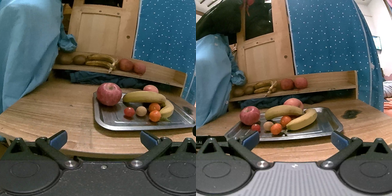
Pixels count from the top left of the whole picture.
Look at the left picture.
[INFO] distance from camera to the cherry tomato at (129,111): 10.1in.
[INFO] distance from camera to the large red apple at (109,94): 10.8in.
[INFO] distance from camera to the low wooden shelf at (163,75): 22.4in.
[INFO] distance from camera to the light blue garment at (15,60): 8.8in.
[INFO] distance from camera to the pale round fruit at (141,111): 10.5in.
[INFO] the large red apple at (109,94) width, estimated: 2.5in.
